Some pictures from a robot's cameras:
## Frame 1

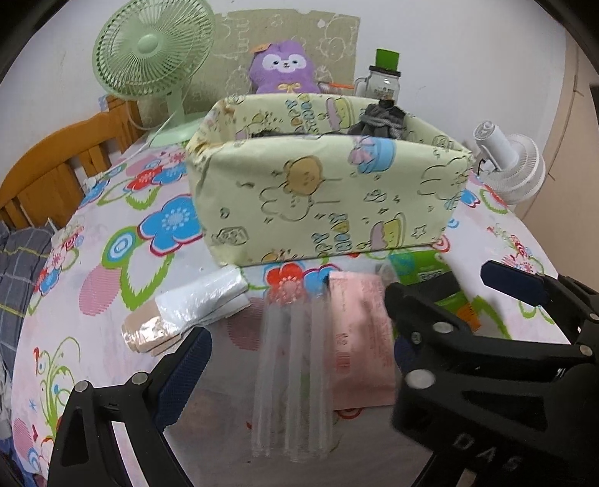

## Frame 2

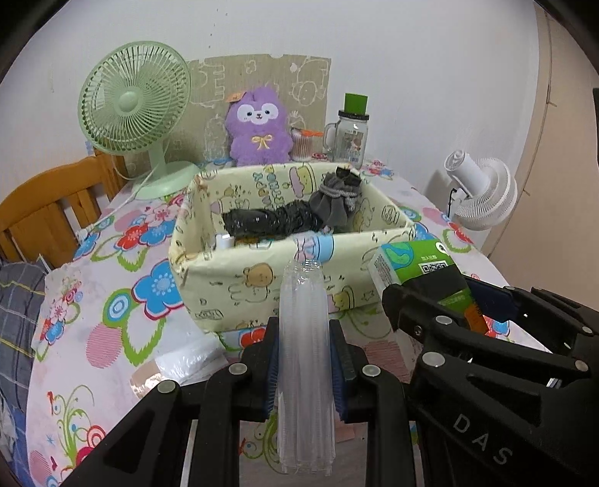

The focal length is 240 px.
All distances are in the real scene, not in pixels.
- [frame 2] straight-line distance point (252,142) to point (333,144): 194 millimeters.
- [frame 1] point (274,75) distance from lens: 386 millimeters.
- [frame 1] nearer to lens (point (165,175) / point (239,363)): Point (239,363).
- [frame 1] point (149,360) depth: 120 millimeters.
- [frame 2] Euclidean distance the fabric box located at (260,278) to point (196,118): 537 millimeters.
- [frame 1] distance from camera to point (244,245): 151 millimeters.
